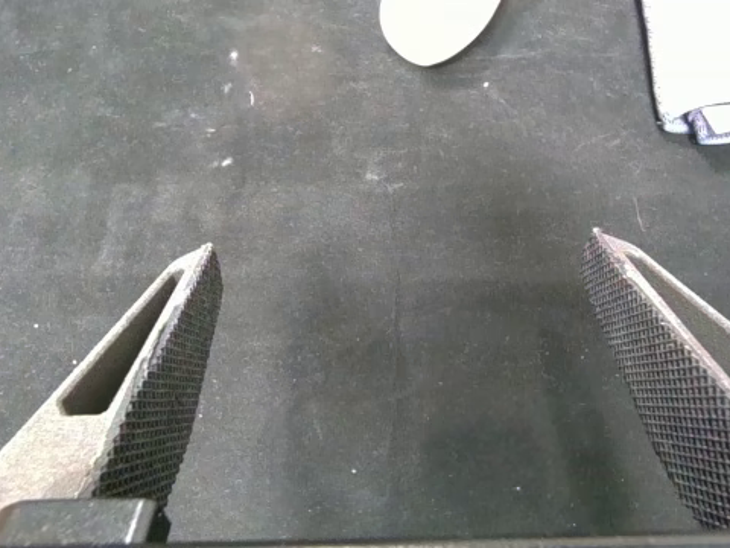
Q1. Say the depth of the point at 61,58. [inches]
A1. ~9.8 inches

Q2. Estimate the distance from the camera to the point at 644,125. [inches]
A2. ~9.4 inches

Q3. Distance from the point at 282,166 to the point at 595,107? [inches]
A3. ~6.2 inches

